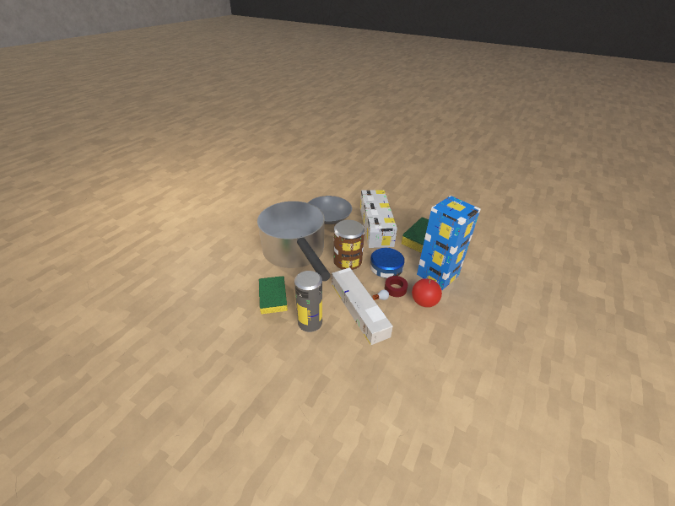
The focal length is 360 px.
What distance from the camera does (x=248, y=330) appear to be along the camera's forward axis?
75.4 cm

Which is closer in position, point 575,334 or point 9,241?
point 575,334

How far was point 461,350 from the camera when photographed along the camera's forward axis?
28.56 inches

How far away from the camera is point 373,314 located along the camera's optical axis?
2.435 feet

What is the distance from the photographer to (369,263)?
91.2cm

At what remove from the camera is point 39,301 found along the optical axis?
80.3 cm

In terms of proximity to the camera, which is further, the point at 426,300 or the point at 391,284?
the point at 391,284

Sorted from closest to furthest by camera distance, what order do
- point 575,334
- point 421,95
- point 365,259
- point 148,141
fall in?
point 575,334, point 365,259, point 148,141, point 421,95

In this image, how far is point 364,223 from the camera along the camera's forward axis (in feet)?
3.373

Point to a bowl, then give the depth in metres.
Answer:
(332,208), 1.109 metres

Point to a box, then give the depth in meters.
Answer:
(377, 219), 0.963 meters

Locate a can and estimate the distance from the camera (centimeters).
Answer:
[309, 300], 68.6 centimeters

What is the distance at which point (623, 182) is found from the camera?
1293mm

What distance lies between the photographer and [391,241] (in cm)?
96.5

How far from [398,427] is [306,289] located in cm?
28.6

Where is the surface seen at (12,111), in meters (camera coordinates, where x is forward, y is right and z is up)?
(1.726, -1.573, 0.683)

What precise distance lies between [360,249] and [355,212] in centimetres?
26.2

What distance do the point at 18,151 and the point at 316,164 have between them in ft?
3.835

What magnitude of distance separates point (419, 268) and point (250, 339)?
1.415ft

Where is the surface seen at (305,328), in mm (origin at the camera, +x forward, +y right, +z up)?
(742, -66, -157)
